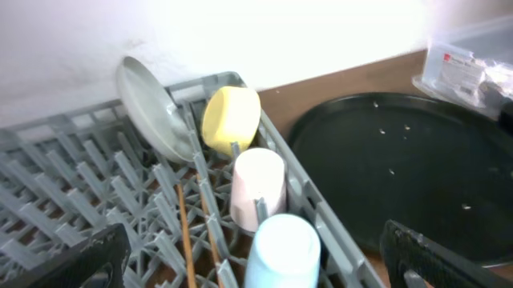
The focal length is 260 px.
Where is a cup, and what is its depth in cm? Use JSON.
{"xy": [284, 258], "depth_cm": 20.9}
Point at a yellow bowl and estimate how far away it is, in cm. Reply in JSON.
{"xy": [232, 111], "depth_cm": 36.9}
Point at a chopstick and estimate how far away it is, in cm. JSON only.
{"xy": [191, 275], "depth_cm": 29.0}
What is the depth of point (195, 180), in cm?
41.3
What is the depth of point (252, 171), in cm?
28.9
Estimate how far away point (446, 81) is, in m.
0.512
